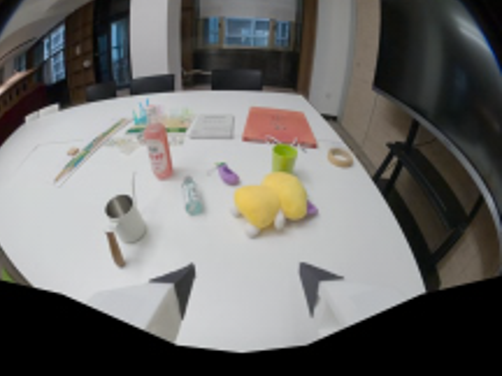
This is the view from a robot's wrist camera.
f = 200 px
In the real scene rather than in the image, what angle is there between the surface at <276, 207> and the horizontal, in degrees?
54
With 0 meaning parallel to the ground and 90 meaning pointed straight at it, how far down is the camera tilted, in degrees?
41
